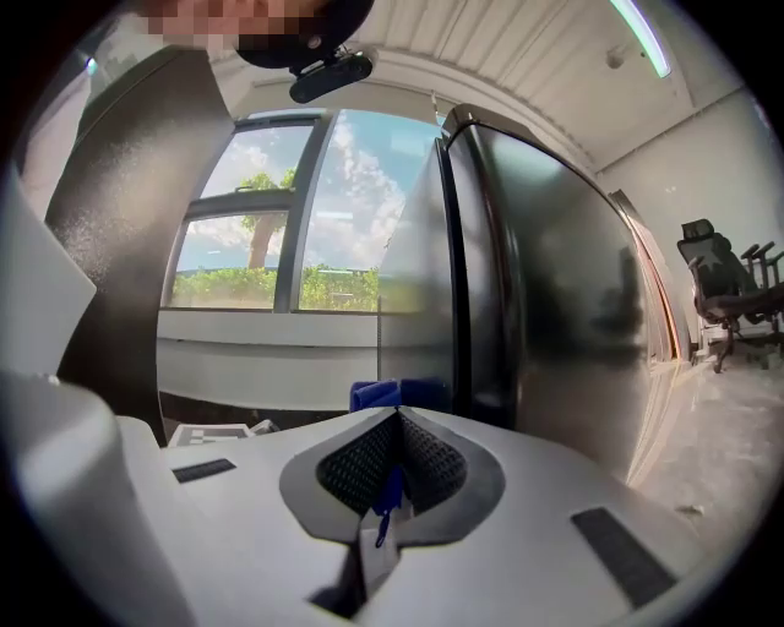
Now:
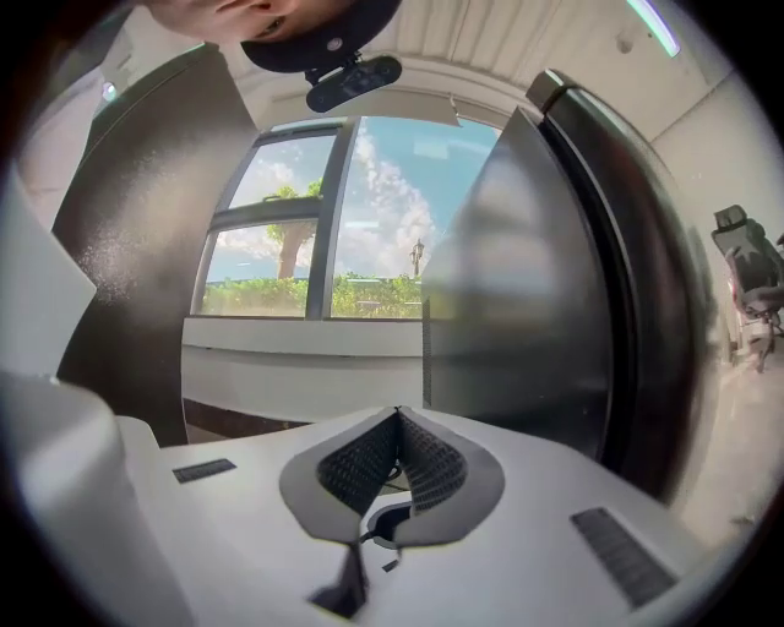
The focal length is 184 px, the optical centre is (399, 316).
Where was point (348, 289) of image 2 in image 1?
[319, 281]
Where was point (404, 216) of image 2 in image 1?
[380, 207]
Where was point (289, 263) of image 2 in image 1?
[260, 252]
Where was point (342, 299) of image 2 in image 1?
[313, 291]
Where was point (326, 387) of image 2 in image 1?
[294, 376]
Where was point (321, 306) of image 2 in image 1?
[289, 299]
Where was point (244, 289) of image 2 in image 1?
[214, 280]
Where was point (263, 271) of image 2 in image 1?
[234, 260]
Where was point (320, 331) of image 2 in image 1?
[287, 323]
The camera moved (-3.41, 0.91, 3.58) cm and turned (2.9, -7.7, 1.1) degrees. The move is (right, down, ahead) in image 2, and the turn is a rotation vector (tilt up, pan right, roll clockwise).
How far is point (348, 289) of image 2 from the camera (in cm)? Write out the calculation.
Same point in image 1: (319, 281)
Lens distortion: small
With the camera's turn undone = (319, 281) rotated by (-2.9, 7.7, -1.1) degrees = (347, 293)
Disparity in y = 293 - 289 = 4 px, too small to triangulate
Depth by eye ≈ 87.2 cm
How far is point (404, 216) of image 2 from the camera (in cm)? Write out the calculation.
Same point in image 1: (380, 207)
Lens distortion: too large to triangulate
Depth by eye ≈ 98.2 cm
